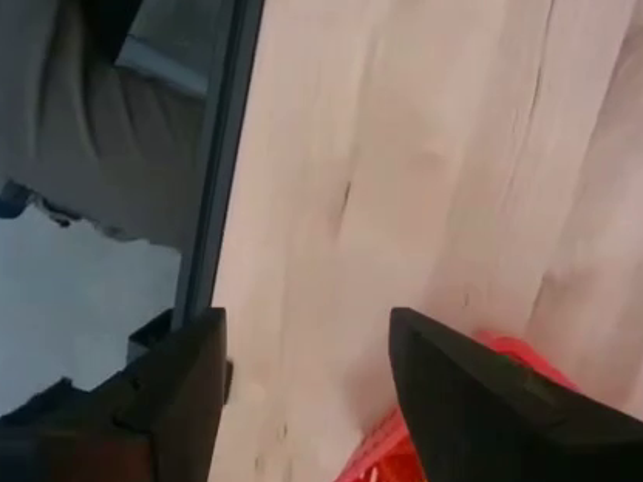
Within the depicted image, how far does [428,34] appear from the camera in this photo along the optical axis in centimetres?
22.4

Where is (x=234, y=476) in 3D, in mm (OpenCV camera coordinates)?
(-50, 135, 281)

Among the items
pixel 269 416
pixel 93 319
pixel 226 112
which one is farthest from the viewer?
pixel 93 319

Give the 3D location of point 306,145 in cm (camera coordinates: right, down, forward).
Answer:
(-0.8, -4.6, 24.1)

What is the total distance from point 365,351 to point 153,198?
1.153 feet

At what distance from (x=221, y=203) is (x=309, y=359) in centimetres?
9.3

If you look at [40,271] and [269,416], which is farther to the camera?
[40,271]

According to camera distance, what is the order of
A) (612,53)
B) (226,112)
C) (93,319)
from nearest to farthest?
(612,53) → (226,112) → (93,319)

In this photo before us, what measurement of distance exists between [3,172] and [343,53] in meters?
0.44

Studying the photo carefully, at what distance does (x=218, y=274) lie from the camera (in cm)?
26.1

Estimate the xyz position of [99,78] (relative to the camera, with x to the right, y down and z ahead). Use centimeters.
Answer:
(-23.4, -17.2, 50.5)

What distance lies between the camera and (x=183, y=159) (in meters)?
0.52

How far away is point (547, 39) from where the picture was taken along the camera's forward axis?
21.7cm

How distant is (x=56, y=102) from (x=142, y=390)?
507mm

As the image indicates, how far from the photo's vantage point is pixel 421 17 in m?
0.22

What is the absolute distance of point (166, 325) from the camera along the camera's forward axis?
27.5 cm

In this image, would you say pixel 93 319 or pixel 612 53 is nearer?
pixel 612 53

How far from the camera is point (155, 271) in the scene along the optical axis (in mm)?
1176

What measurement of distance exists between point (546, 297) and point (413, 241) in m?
0.06

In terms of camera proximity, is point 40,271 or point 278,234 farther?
point 40,271

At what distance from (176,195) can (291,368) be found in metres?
0.32

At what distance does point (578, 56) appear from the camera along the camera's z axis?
0.22m

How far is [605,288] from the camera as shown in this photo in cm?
23.1
